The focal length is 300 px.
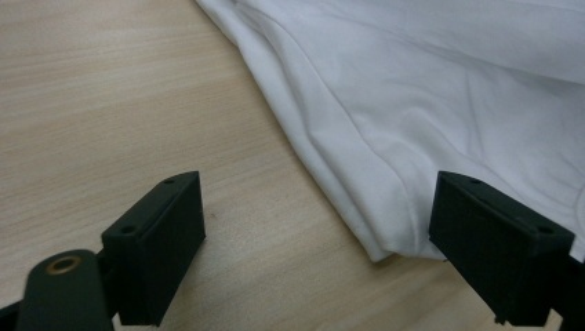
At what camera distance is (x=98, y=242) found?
9.7 centimetres

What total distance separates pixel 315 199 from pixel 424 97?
74 mm

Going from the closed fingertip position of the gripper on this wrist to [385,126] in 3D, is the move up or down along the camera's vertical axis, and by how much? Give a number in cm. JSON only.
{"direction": "up", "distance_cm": 2.5}

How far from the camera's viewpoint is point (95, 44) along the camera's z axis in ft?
0.464

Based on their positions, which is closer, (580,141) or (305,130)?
(305,130)

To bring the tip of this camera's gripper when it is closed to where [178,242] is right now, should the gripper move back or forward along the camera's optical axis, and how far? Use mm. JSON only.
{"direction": "back", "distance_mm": 40}

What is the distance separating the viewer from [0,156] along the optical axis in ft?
0.350

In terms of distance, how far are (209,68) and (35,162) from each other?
79 millimetres

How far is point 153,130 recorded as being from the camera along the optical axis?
0.122 meters

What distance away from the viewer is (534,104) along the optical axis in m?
0.165

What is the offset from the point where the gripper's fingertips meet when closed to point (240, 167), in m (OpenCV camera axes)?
(-0.030, -0.007, 0.006)

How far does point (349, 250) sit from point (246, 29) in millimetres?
119

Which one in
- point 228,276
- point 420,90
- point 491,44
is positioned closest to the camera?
point 228,276

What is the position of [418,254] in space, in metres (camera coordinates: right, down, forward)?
(0.045, 0.031, 0.105)

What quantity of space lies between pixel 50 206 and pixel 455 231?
12.8 centimetres

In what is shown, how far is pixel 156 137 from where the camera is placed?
12.1 cm

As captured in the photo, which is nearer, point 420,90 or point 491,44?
point 420,90

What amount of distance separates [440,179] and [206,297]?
0.079 metres

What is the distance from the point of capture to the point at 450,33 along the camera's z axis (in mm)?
182

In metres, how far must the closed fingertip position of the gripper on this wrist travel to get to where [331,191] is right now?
0.006

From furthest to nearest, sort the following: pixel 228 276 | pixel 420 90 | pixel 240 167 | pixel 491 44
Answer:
pixel 491 44, pixel 420 90, pixel 240 167, pixel 228 276

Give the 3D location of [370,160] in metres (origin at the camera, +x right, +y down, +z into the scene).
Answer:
(0.030, -0.002, 0.116)

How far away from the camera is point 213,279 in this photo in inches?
3.81

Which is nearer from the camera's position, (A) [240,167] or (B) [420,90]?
(A) [240,167]

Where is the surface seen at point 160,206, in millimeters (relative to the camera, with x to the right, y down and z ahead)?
(-30, 9, 68)

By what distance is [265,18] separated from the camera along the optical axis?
143 millimetres

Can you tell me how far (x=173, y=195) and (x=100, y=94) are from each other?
85 millimetres
